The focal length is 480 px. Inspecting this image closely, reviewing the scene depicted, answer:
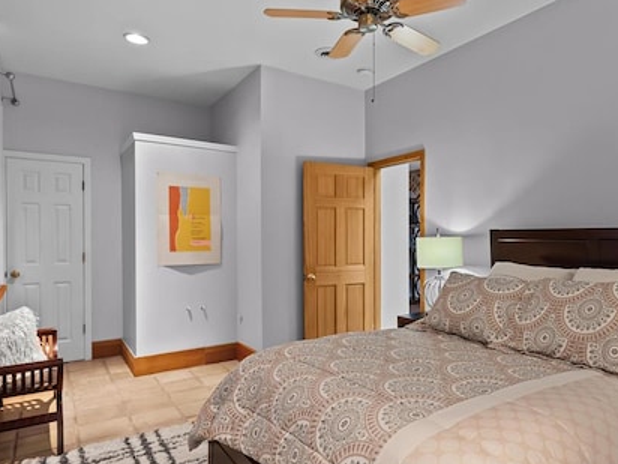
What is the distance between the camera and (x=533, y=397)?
1.46 metres

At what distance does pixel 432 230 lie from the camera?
410cm

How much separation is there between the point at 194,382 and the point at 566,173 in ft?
11.3

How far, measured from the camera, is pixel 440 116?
13.1 ft

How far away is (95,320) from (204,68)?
2817mm

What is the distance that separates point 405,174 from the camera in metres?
5.54

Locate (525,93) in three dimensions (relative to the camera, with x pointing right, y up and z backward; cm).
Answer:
(152, 96, -322)

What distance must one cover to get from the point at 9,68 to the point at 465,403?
5.15m

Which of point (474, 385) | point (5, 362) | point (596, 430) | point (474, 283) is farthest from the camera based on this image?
point (5, 362)

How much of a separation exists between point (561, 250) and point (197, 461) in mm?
2501

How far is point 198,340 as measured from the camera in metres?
4.91

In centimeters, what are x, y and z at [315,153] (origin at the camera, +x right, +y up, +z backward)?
(9, 76, -477)

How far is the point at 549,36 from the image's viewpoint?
3.06 m

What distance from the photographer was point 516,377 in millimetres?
1695

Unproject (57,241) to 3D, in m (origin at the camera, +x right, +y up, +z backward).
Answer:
(-2.46, -0.10, -5.19)

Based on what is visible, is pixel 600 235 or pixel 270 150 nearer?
pixel 600 235

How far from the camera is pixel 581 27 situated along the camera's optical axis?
9.39 feet

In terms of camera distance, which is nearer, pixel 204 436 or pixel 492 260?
pixel 204 436

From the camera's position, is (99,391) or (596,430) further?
(99,391)

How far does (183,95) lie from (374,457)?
4.95m

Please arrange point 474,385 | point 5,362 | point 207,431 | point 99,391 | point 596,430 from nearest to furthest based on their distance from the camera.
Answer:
1. point 596,430
2. point 474,385
3. point 207,431
4. point 5,362
5. point 99,391

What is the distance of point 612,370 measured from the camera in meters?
1.73

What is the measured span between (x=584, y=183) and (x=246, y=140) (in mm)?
3146
